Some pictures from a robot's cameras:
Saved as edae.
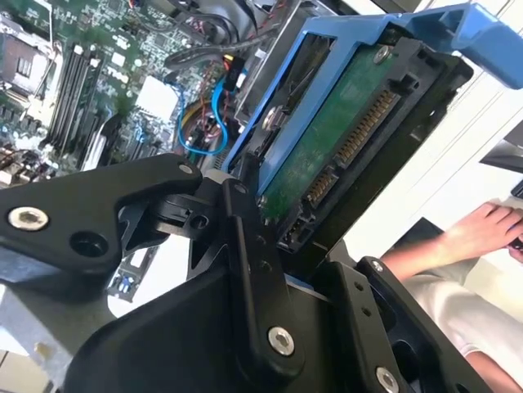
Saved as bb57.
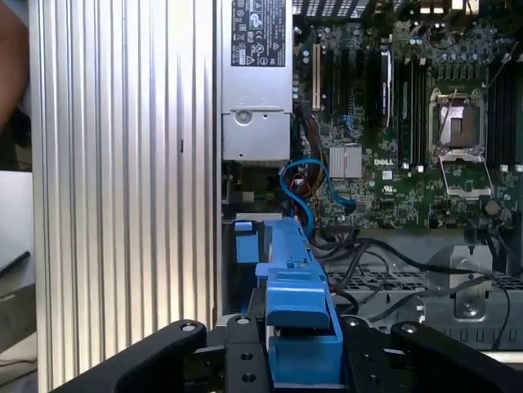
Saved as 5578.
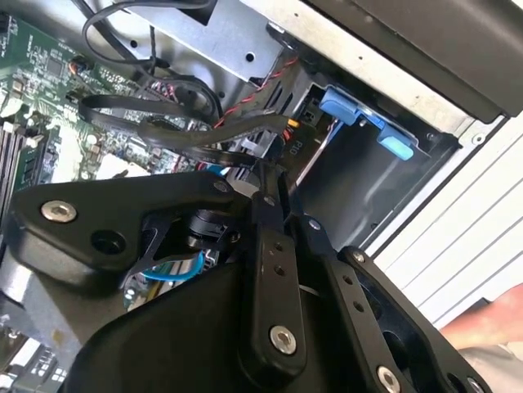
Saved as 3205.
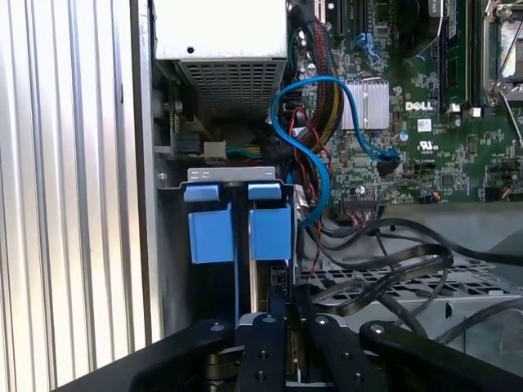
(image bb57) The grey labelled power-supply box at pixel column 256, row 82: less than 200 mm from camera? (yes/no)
No

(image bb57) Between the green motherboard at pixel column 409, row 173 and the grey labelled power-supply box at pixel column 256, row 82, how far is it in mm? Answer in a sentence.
They're about 262 mm apart.

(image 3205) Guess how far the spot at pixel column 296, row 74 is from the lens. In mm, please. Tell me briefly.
Approximately 280 mm.

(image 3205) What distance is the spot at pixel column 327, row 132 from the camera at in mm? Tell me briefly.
Close to 242 mm.

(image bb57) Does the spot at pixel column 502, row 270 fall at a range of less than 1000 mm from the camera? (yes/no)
Yes

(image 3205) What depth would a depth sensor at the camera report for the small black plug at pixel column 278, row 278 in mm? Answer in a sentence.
The small black plug at pixel column 278, row 278 sits about 171 mm away.

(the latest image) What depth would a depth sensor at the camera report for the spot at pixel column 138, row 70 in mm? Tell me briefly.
Maybe 147 mm.

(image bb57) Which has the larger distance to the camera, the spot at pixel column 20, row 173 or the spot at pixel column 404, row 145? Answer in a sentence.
The farther one is the spot at pixel column 20, row 173.

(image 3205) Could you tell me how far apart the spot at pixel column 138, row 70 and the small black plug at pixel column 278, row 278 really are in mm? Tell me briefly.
Around 123 mm.

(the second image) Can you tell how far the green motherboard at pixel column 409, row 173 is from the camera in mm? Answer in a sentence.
It's roughly 442 mm from the lens.

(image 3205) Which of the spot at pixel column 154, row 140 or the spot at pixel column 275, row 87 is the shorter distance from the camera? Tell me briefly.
Should be the spot at pixel column 154, row 140.

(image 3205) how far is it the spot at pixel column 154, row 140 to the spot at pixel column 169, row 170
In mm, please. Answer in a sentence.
I'd say 20 mm.

